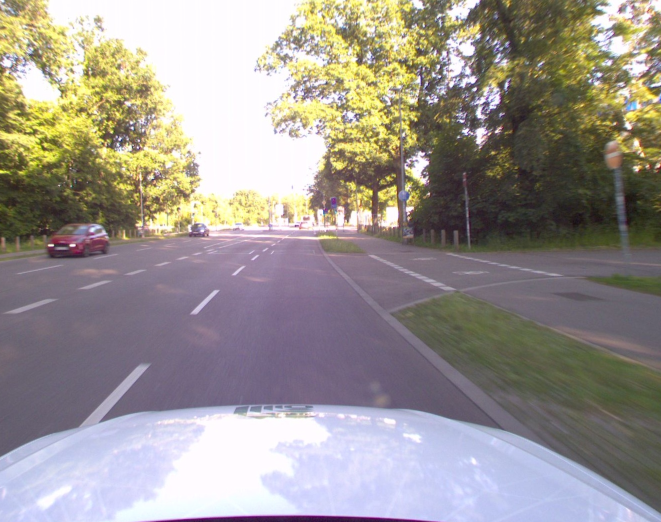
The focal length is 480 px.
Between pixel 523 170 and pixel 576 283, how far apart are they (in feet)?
42.9

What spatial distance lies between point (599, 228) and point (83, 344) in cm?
2276

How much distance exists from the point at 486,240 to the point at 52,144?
3047 cm

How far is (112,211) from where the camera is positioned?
151 feet

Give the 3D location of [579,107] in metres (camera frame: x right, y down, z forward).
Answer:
(10.82, -6.81, 22.66)

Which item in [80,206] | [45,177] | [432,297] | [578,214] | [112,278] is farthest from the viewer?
[80,206]

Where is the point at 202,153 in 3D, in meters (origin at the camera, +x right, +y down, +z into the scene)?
(-15.87, -13.02, 56.68)

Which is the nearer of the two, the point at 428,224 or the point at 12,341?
the point at 12,341

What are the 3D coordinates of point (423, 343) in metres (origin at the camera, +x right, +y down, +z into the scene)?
(1.10, 0.99, 6.36)

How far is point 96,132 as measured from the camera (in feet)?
137

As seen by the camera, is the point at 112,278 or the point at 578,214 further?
the point at 578,214

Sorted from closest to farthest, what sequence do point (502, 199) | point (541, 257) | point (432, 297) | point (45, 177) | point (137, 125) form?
point (432, 297)
point (541, 257)
point (502, 199)
point (45, 177)
point (137, 125)

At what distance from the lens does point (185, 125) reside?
5632cm

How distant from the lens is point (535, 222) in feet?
76.9

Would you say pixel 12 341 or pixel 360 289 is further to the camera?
pixel 360 289

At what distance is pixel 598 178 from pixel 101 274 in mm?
18586

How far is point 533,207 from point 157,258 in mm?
16030

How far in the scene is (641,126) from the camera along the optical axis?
2419 cm

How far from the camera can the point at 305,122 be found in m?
36.2

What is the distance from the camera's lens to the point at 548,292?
33.2 feet

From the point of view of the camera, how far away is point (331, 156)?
41.7 m

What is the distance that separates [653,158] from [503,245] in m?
8.24

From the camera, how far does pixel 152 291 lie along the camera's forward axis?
10465 millimetres
